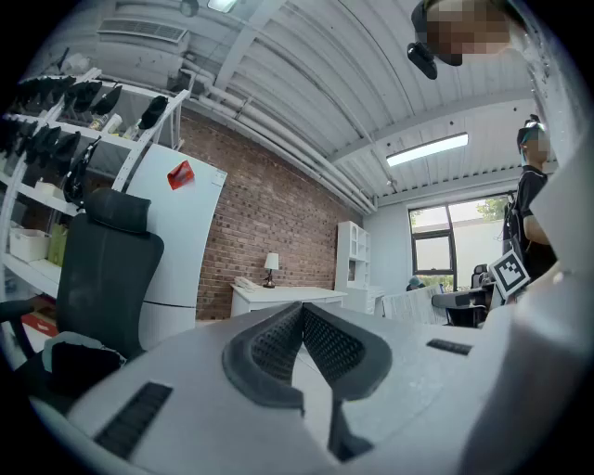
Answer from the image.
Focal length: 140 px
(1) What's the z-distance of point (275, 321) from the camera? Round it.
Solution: 8 cm
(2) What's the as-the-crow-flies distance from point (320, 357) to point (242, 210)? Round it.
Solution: 155 cm
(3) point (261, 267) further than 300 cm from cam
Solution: no
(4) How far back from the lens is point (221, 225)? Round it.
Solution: 129 cm
